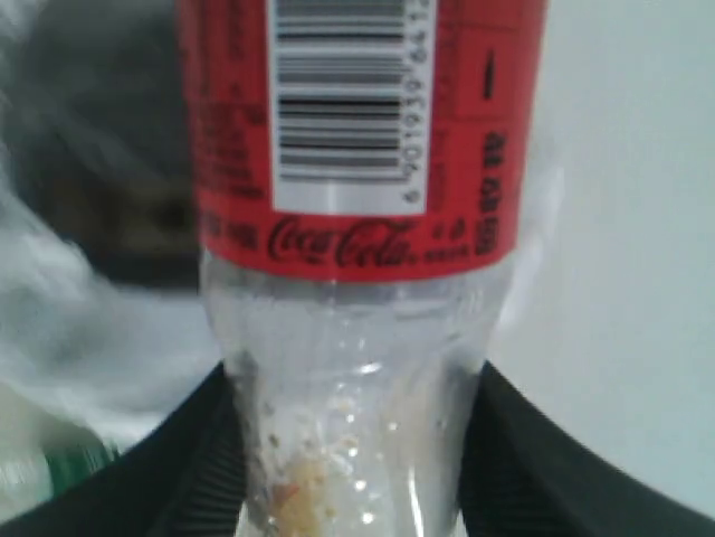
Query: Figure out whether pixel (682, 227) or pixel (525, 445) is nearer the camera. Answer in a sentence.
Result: That's pixel (525, 445).
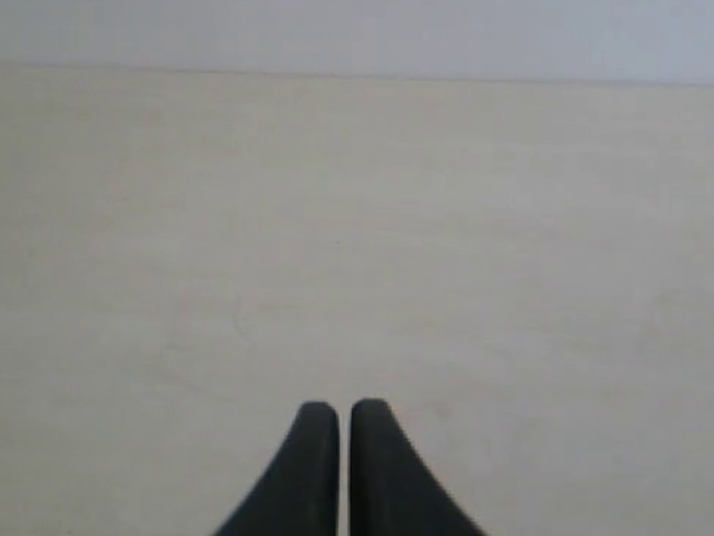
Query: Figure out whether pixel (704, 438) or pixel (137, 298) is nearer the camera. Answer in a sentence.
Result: That's pixel (704, 438).
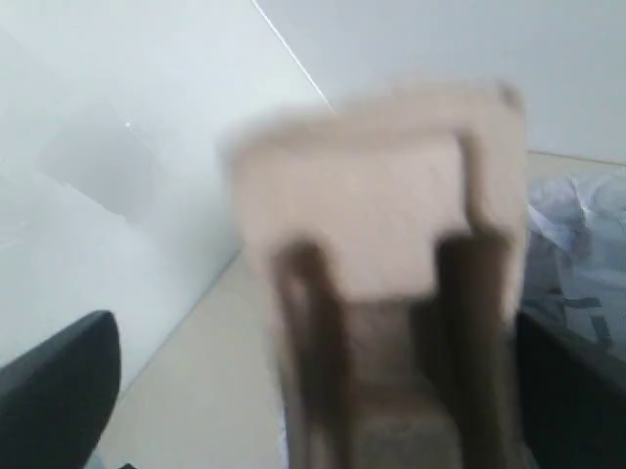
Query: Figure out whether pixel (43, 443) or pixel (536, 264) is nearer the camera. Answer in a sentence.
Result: That's pixel (43, 443).
